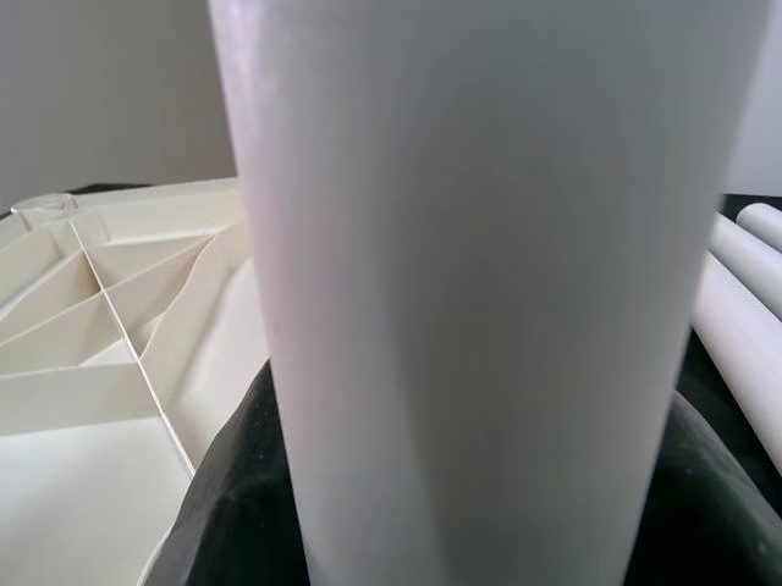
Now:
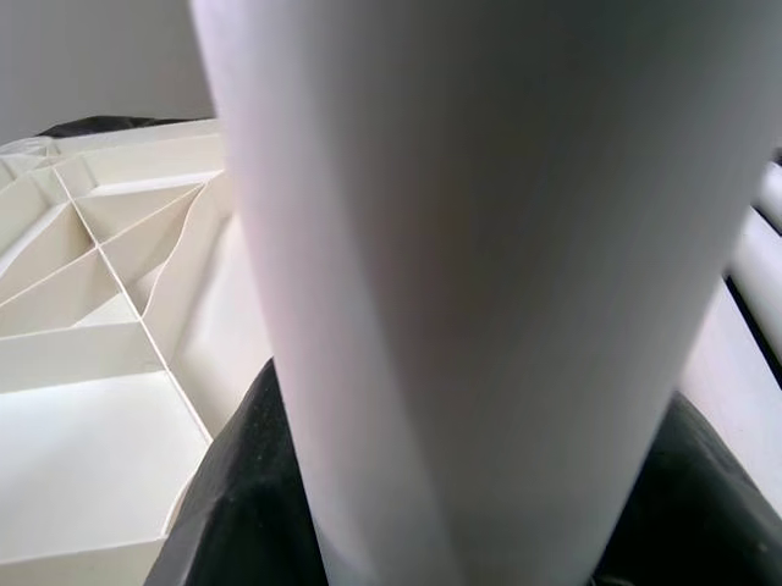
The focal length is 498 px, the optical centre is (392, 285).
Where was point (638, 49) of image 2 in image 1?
out of view
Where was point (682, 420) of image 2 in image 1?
on the gripper
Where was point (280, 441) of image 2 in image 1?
on the gripper
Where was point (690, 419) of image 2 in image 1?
on the gripper
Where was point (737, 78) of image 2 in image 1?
out of view
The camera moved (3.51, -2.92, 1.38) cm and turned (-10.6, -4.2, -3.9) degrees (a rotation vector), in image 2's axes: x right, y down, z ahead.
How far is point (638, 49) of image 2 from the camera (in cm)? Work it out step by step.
Same point in image 1: out of view, so can't triangulate
Depth ≈ 3.8 cm
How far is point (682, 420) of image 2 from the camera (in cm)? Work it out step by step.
Same point in image 1: it moves with the camera, so can't triangulate
Depth ≈ 6.3 cm
